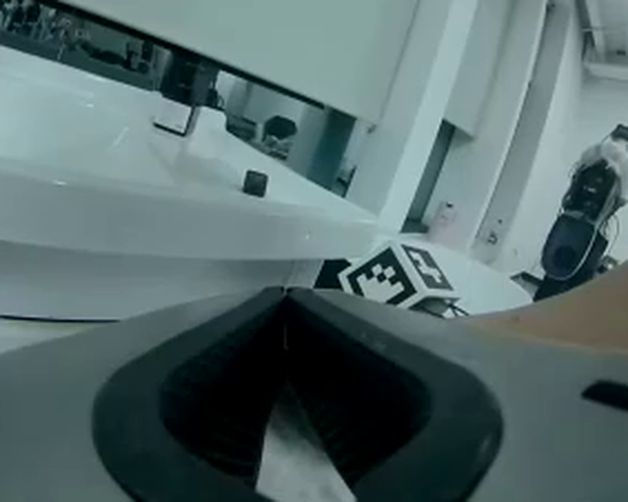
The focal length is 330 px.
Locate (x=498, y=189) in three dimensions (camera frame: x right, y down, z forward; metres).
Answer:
(1.519, -0.419, 2.608)

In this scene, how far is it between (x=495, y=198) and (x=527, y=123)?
0.67 meters

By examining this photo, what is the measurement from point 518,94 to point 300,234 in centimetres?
214.5

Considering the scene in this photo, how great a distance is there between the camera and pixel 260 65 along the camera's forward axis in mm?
862

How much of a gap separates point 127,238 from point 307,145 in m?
1.48

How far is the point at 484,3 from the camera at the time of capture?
4.737ft

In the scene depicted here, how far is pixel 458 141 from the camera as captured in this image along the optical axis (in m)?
2.05

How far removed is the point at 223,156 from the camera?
530mm

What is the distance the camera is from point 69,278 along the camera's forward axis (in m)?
0.24

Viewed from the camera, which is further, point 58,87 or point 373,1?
point 373,1

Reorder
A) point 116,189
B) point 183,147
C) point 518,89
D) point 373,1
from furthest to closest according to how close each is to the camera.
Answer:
point 518,89 > point 373,1 > point 183,147 > point 116,189

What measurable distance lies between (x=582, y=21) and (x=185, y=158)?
3.75m

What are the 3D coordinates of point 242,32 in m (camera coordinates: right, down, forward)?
(-0.193, -0.593, 0.769)

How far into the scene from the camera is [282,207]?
30.7 cm

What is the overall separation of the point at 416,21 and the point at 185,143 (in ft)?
3.85

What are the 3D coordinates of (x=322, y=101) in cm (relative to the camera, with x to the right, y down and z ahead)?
(3.9, -51.0, 107.6)

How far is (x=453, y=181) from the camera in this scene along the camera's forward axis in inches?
83.44

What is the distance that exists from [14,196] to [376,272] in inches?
11.36

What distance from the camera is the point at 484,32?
1562mm

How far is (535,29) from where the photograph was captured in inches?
63.76

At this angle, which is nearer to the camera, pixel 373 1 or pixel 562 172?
pixel 373 1

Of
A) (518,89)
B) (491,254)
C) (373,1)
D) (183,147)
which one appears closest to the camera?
(183,147)

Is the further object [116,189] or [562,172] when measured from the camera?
[562,172]
